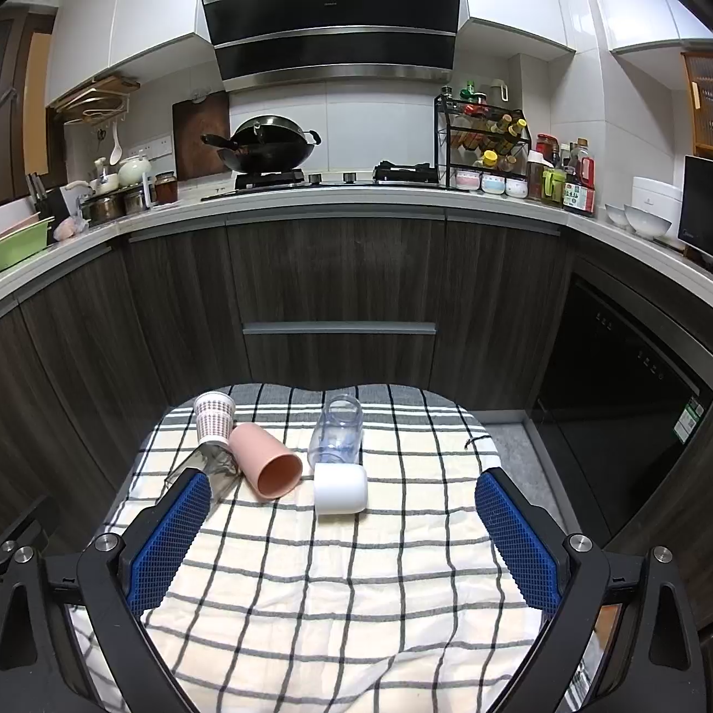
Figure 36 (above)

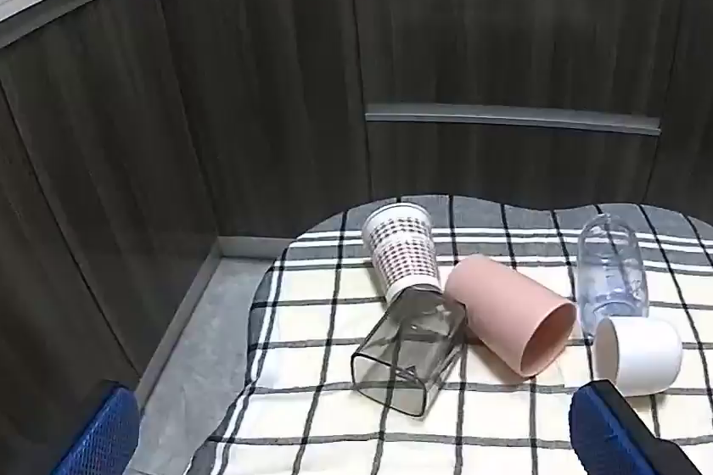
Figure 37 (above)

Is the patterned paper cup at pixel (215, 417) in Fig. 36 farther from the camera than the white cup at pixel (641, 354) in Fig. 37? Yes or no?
yes
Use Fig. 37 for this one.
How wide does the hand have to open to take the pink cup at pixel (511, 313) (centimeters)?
6.9
